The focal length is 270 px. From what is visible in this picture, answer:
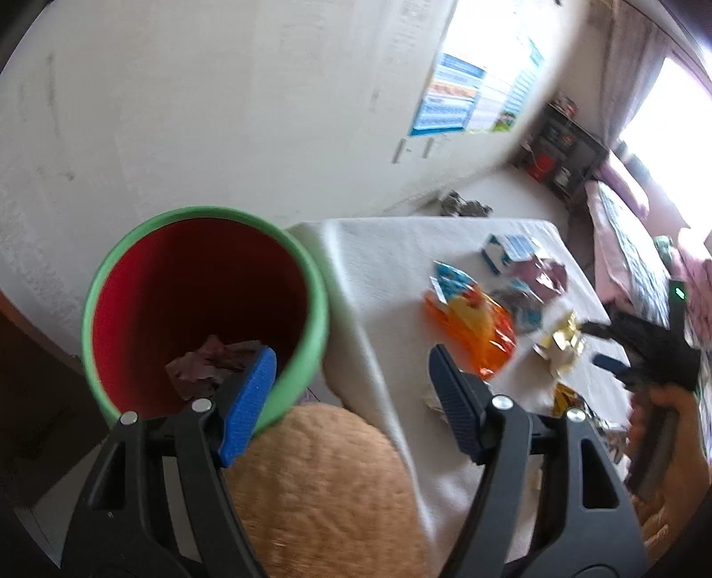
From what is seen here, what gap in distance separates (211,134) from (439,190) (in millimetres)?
1109

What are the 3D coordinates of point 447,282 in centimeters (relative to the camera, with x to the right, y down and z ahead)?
(8.7, 0.3, 24.3)

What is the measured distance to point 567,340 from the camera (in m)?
0.261

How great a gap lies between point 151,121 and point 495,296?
0.511 meters

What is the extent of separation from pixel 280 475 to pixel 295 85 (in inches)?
20.08

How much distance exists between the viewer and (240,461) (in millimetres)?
125

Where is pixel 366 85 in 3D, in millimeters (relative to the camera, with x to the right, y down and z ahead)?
(26, -410, 472)

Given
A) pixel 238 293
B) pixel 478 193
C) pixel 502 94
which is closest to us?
pixel 238 293

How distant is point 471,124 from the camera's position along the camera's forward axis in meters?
0.950

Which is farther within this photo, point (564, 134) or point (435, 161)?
point (564, 134)

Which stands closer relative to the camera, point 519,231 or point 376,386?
point 376,386

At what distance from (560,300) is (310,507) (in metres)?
0.456

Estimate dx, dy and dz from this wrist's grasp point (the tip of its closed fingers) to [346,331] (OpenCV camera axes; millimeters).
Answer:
(-6, 9, 101)

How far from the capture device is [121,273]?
21.6cm

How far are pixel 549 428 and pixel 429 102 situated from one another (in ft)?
2.730

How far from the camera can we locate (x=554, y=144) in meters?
1.843

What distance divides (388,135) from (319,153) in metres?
0.232

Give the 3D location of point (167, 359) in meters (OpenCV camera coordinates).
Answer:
(-0.244, 0.104, 0.287)

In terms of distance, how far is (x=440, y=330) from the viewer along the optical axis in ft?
0.907

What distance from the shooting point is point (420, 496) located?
170 millimetres

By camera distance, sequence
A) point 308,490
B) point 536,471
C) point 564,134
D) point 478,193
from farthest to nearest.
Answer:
point 564,134, point 478,193, point 536,471, point 308,490

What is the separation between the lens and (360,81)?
45.5 centimetres

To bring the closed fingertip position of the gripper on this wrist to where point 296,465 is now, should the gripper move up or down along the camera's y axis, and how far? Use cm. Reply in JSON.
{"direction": "down", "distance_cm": 6.5}

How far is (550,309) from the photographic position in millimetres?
342

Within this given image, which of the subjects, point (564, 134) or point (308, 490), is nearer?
point (308, 490)

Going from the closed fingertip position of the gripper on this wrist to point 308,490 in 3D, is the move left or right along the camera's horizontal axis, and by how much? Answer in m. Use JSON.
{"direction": "left", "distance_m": 0.023}

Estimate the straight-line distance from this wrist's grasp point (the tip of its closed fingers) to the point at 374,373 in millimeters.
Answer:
90
